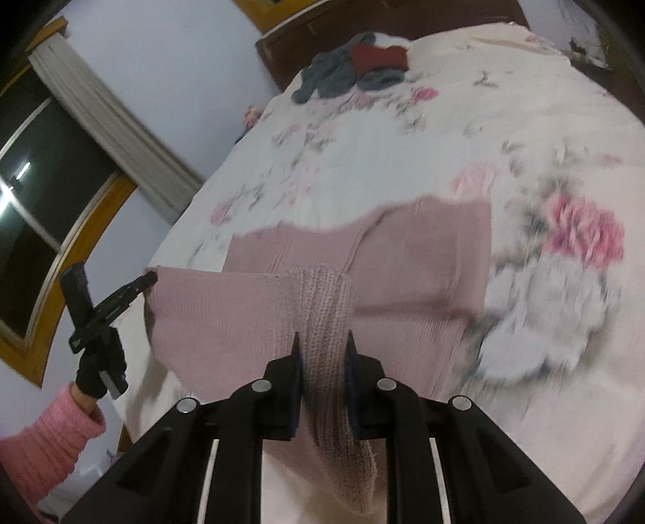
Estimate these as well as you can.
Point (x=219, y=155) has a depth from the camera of 1552 mm.
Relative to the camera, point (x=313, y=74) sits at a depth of 933 mm.
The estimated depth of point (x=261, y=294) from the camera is 193 mm.
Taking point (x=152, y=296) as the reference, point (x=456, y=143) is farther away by 59 mm.
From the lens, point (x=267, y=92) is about 1611 mm away.
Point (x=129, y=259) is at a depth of 1198 mm.
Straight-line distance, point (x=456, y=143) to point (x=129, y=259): 1676 mm.
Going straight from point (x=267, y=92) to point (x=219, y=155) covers 711 mm.
